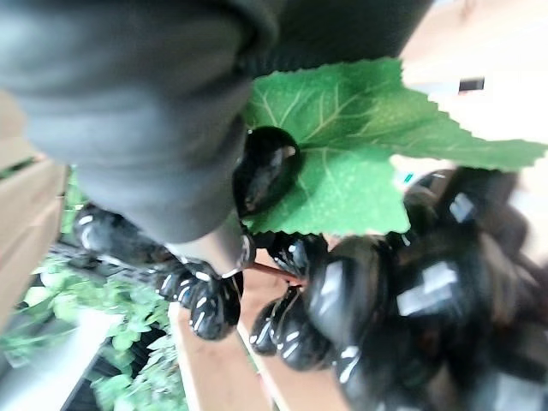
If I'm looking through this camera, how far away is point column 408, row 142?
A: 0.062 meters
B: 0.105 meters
B

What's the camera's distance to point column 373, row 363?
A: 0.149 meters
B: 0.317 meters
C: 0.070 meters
C

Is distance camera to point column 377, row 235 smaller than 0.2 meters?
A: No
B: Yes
B

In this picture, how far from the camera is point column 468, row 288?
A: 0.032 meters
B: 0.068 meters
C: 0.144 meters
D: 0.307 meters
B

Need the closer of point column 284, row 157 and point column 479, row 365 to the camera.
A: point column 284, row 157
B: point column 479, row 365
B

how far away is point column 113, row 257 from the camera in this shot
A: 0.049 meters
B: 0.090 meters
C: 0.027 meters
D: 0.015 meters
B

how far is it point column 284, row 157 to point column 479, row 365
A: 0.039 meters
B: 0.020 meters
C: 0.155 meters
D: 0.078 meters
D

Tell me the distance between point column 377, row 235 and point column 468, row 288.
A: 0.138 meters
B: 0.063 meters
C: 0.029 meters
C

